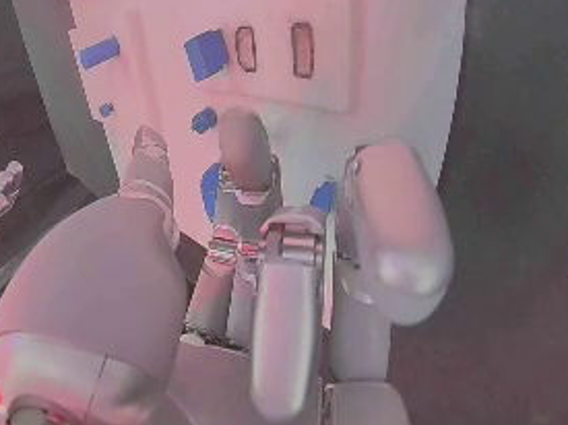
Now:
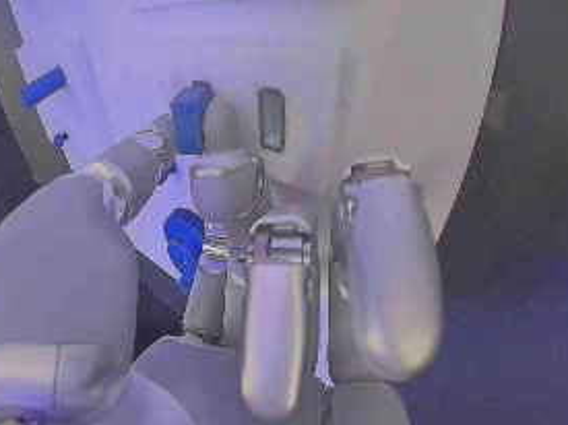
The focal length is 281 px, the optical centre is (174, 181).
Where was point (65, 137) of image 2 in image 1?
[110, 108]
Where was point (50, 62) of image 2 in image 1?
[106, 33]
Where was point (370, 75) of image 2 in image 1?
[376, 3]
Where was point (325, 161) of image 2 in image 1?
[346, 80]
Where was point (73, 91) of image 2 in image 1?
[125, 58]
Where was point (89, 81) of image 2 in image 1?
[141, 49]
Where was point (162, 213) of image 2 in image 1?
[199, 169]
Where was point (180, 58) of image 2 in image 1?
[227, 12]
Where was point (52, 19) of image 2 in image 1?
out of view
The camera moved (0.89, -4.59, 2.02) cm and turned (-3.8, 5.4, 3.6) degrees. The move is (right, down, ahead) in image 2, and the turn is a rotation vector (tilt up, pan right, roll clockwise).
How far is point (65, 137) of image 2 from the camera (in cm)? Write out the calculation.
Match in image 1: (110, 108)
Lens distortion: too large to triangulate
Depth: about 29.0 cm
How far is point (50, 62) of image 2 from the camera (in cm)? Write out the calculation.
Match in image 1: (106, 33)
Lens distortion: too large to triangulate
Depth: about 24.1 cm
